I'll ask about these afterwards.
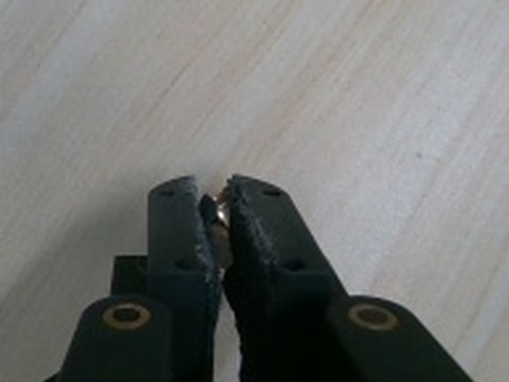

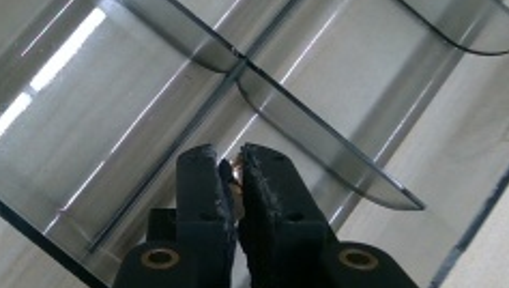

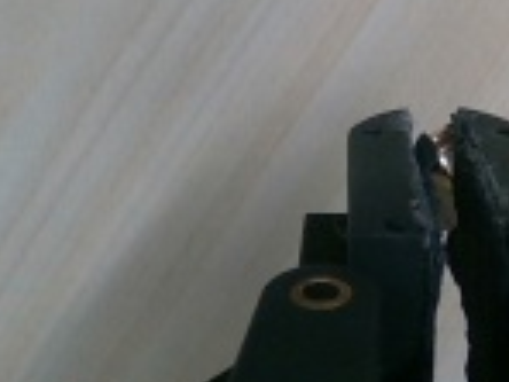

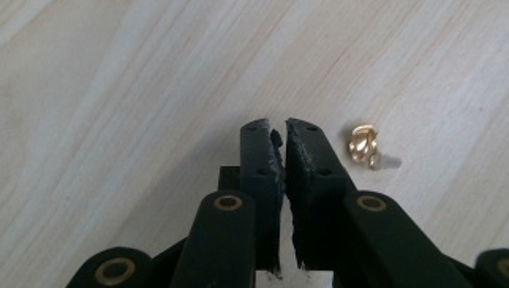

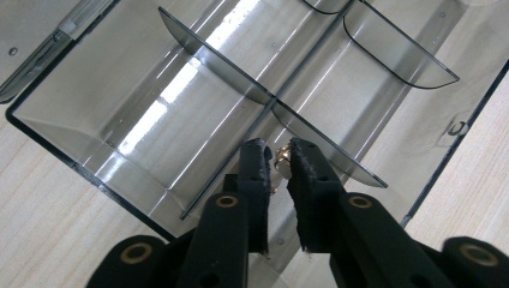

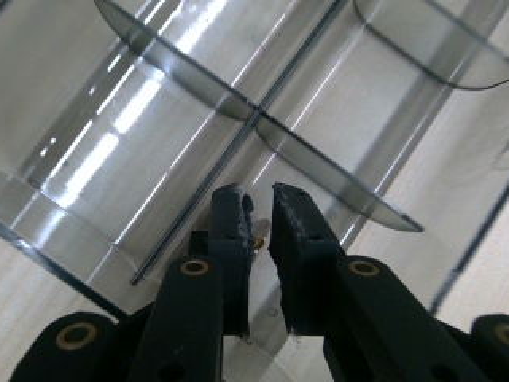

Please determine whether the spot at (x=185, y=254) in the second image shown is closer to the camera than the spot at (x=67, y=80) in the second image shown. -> Yes.
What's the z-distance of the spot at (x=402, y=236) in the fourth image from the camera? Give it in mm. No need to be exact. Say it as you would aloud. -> Sixty-two millimetres.
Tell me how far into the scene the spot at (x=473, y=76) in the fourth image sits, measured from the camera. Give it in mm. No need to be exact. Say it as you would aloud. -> One hundred twenty-six millimetres.
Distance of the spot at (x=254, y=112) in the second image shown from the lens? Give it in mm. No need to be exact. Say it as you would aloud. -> One hundred forty-three millimetres.
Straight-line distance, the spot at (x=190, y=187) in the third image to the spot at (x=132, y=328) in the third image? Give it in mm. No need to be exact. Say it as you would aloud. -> Twenty-nine millimetres.
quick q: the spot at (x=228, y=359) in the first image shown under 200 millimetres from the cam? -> Yes.
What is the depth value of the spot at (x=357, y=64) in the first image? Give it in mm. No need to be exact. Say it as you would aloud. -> One hundred thirty-one millimetres.
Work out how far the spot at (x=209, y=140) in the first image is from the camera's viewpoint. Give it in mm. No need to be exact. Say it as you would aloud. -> One hundred twenty-one millimetres.
